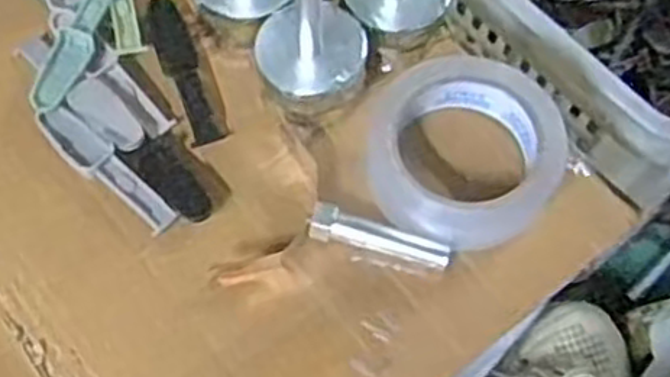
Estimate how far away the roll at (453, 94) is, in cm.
51.3
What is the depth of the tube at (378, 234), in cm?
50.7
